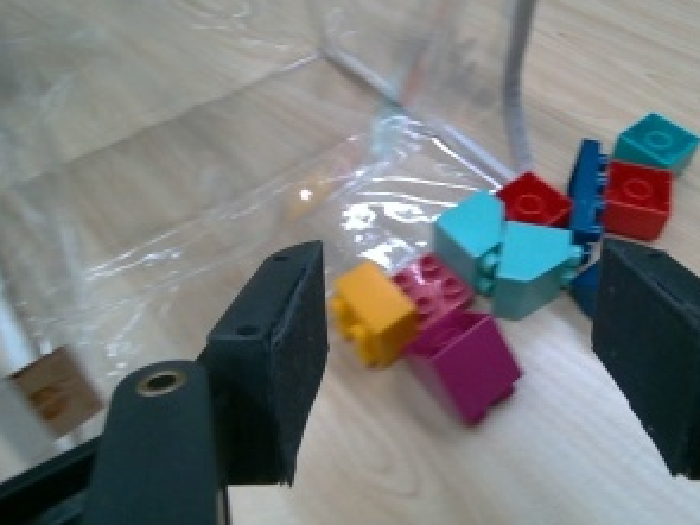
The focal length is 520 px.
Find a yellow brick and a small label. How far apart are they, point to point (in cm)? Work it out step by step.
Yellow brick: at (373, 310), depth ≈ 20.3 cm
Small label: at (55, 388), depth ≈ 17.4 cm
Gap in the image plane ≈ 10.8 cm
Depth gap = 20.3 - 17.4 = 2.9 cm
Distance = √(gap in the image plane² + depth gap²) = √(10.8² + 2.9²) = 11.2 cm
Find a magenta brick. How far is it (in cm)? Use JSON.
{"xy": [461, 357], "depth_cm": 19.7}
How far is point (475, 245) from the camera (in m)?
0.220
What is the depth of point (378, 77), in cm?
35.5
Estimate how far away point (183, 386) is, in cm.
6.6
